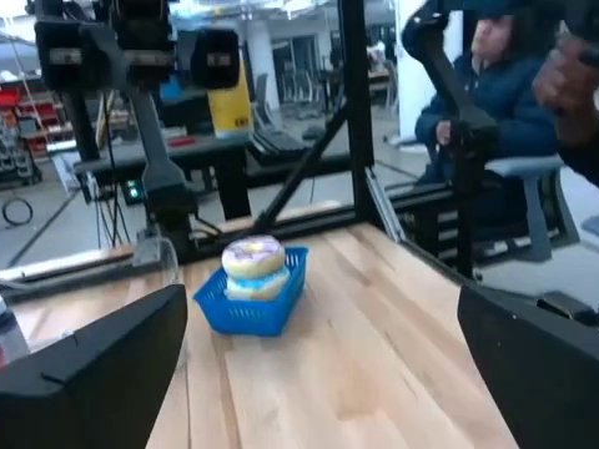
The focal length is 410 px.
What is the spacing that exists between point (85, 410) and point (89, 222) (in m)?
4.143

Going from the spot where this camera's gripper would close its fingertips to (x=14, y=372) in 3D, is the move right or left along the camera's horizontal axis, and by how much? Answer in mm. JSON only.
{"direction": "left", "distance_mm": 50}

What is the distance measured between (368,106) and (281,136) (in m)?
0.578

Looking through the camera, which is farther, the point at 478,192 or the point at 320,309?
the point at 478,192

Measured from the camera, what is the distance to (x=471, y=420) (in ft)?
1.139

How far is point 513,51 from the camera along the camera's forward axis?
1.284 m

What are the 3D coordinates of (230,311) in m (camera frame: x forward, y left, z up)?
(0.481, 0.083, -0.104)

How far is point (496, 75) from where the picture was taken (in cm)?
133.8

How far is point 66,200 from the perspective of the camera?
4384 millimetres

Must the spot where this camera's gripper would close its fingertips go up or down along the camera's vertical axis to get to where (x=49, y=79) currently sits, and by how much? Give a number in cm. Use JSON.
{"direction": "up", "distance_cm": 15.2}

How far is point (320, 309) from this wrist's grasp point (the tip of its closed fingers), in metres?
0.432

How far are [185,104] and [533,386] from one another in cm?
123.7

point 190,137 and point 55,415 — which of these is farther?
point 190,137

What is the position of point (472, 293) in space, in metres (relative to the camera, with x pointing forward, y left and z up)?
(0.103, -0.043, -0.017)

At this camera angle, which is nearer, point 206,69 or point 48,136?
point 206,69

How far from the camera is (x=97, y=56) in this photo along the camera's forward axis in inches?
14.09

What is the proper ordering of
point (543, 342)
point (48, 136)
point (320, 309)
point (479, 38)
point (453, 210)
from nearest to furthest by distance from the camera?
point (543, 342) → point (320, 309) → point (453, 210) → point (479, 38) → point (48, 136)

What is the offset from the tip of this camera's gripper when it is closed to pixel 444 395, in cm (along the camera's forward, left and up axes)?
(26.5, -12.8, -13.9)

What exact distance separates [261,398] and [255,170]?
755mm

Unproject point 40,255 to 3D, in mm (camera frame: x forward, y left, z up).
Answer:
(3124, 2056, -243)

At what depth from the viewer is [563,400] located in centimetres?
7.4

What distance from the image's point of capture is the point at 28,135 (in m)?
4.646

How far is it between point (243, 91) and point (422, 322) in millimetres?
781

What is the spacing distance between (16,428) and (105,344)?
0.022 m

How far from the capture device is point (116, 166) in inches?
39.36

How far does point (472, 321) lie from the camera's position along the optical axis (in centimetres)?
10.2

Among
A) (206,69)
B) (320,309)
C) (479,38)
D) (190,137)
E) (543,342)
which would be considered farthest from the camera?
(479,38)
